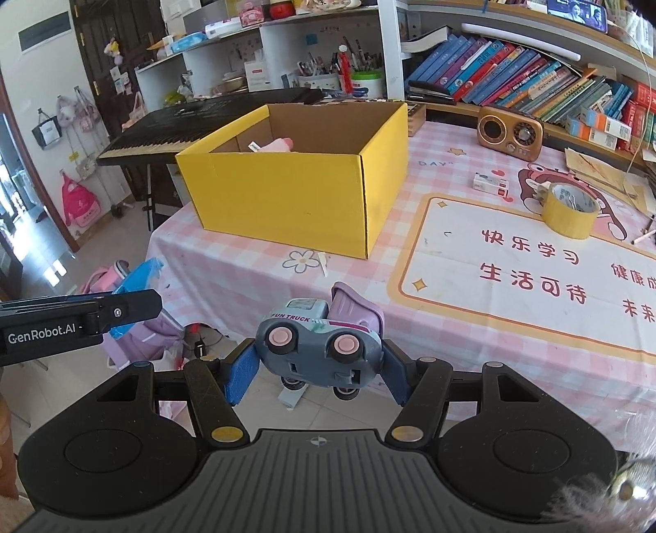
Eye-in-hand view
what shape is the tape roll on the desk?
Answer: It's a round ring with a hollow center.
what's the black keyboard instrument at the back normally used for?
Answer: playing music
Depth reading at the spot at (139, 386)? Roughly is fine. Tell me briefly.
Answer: 69 mm or so.
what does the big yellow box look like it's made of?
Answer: cardboard
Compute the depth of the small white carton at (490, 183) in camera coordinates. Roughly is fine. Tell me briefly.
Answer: Looks like 379 mm.
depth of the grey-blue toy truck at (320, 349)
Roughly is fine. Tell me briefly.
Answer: 116 mm or so.
